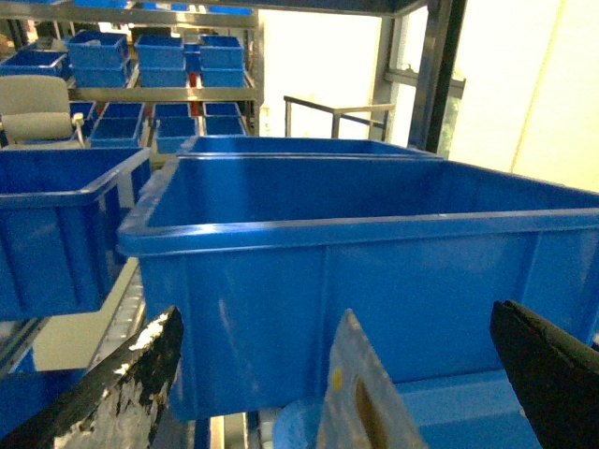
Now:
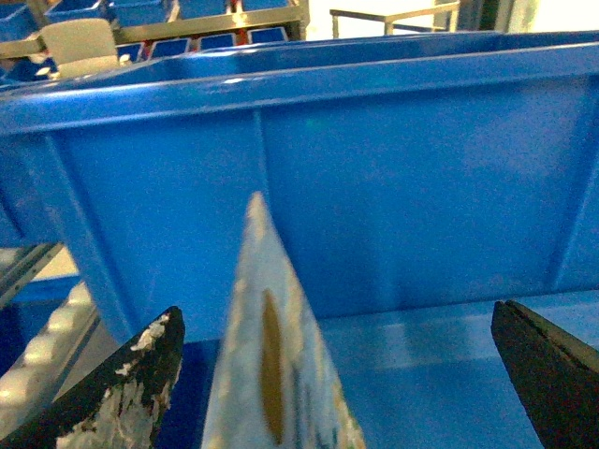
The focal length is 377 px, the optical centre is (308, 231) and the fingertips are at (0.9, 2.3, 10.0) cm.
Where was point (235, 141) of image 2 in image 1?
[307, 264]
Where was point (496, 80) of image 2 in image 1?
[464, 234]
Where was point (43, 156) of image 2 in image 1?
[172, 270]
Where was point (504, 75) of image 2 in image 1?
[467, 230]
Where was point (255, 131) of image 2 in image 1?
[324, 259]
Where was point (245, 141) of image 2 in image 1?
[314, 265]
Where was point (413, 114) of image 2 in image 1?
[415, 250]
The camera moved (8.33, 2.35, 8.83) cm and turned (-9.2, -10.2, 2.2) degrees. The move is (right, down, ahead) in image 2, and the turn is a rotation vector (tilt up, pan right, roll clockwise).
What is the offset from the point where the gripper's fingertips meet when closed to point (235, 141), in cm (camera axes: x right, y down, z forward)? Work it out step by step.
Same point in image 1: (307, 264)
Lens distortion: small
Without the rotation = (307, 264) rotated by (9.2, 10.2, -2.2) degrees = (375, 202)
Parallax in x = 375 − 235 = 140 px
Pixels from centre = 375 − 308 = 67 px
Depth = (focal length × move right − pixels from centre × move ahead) ÷ parallax = (377 × 8.33 − 67 × 8.83) ÷ 140 = (3140.41 − 591.61) ÷ 140 = 2548.8 ÷ 140 = 18.2 cm
Right of the camera = (x − centre x) × depth ÷ focal length = (235 − 308) × 18.2 ÷ 377 = -3.5 cm
Down from the camera = (y − centre y) × depth ÷ focal length = (141 − 231) × 18.2 ÷ 377 = -4.3 cm
From the fingertips = (right, down, depth) − fingertips = (-3.5, -4.3, 18.2) − (0.9, 2.3, 10.0) = (-4.4, -6.6, 8.2) cm
Would closing now pinch that exact spot? no
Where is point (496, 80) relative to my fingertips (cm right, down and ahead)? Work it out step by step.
Same point in image 1: (464, 234)
Lens distortion: small
Without the rotation = (464, 234) rotated by (9.2, 10.2, -2.2) degrees = (552, 162)
Parallax in y = 162 − 80 = 82 px
Pixels from centre = 162 − 231 = -69 px
Depth = (focal length × move down − pixels from centre × move ahead) ÷ parallax = (377 × 2.35 − (-69) × 8.83) ÷ 82 = (885.95 − (-609.27)) ÷ 82 = 1495.22 ÷ 82 = 18.2 cm
Right of the camera = (x − centre x) × depth ÷ focal length = (496 − 308) × 18.2 ÷ 377 = 9.1 cm
Down from the camera = (y − centre y) × depth ÷ focal length = (80 − 231) × 18.2 ÷ 377 = -7.3 cm
From the fingertips = (right, down, depth) − fingertips = (9.1, -7.3, 18.2) − (0.9, 2.3, 10.0) = (8.2, -9.6, 8.2) cm
Would closing now pinch that exact spot? no
